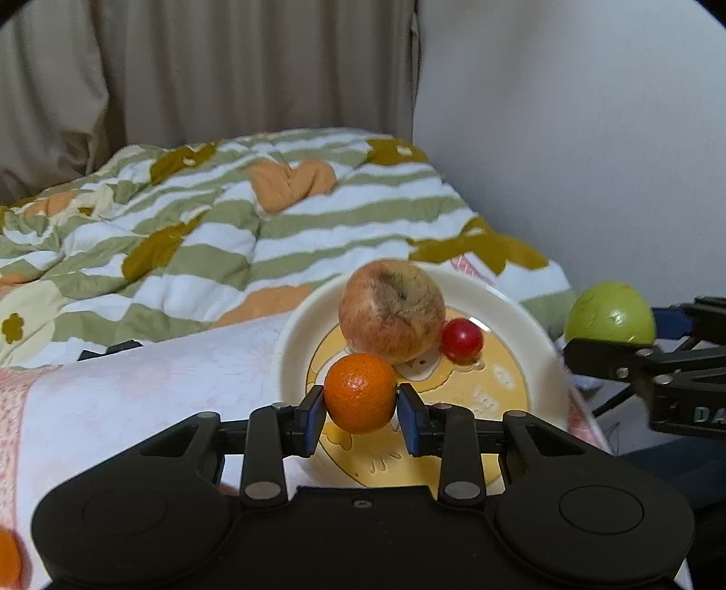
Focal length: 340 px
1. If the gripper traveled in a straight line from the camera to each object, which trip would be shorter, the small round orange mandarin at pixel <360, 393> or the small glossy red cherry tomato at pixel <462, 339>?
The small round orange mandarin
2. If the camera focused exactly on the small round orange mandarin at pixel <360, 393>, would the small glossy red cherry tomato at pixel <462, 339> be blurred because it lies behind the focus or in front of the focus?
Behind the focus
